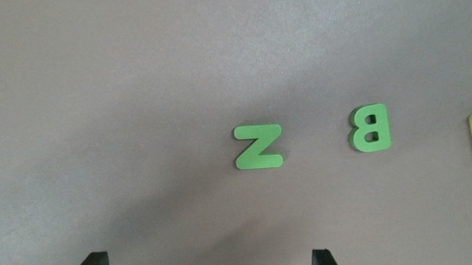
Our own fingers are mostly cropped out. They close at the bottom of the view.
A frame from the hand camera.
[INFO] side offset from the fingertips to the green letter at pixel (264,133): right: 3 cm
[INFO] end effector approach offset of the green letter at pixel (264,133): 7 cm
